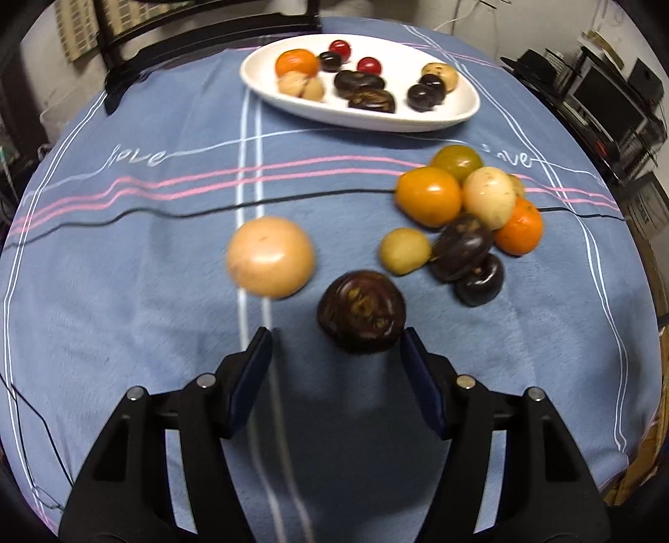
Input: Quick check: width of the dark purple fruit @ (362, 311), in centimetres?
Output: 4.0 centimetres
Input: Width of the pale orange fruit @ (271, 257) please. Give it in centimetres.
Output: 4.5 centimetres
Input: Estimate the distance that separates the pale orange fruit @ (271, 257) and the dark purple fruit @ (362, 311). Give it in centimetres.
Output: 4.8 centimetres
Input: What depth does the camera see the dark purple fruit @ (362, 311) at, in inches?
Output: 4.4 inches
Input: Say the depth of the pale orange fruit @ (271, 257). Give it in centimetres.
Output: 11.7 centimetres
